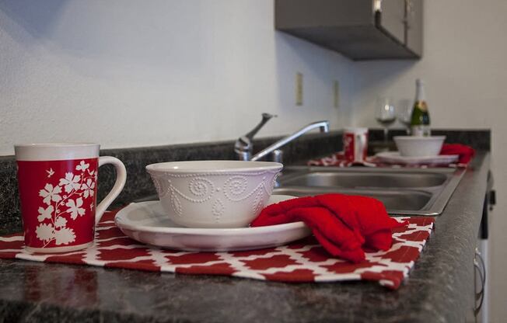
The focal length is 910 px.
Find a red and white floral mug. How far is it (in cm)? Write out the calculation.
Position in the image: (62, 194)
Endpoints: (52, 251), (71, 144)
Size in the image = √((71 - 52)² + (251 - 144)²) = 109 px
Real size ≈ 13.1 cm
Distance from the camera = focal length · real size / size in the image = 910 · 13.1 / 109 = 109.4 cm
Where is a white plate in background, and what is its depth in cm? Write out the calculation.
Position in the image: (415, 159)
Endpoints: (375, 156), (457, 159)
Size in the image = √((457 - 375)² + (159 - 156)²) = 82 px
Real size ≈ 22.2 cm
Distance from the camera = focal length · real size / size in the image = 910 · 22.2 / 82 = 246.4 cm
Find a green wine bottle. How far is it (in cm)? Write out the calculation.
Position in the image: (420, 112)
Endpoints: (418, 78), (420, 135)
Size in the image = √((420 - 418)² + (135 - 78)²) = 57 px
Real size ≈ 21.0 cm
Distance from the camera = focal length · real size / size in the image = 910 · 21.0 / 57 = 335.3 cm
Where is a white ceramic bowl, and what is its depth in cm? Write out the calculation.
Position in the image: (213, 190)
Endpoints: (157, 192), (272, 189)
Size in the image = √((272 - 157)² + (192 - 189)²) = 115 px
Real size ≈ 14.1 cm
Distance from the camera = focal length · real size / size in the image = 910 · 14.1 / 115 = 111.6 cm
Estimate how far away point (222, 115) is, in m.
2.11
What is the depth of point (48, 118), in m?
1.41
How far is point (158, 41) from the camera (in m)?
1.76
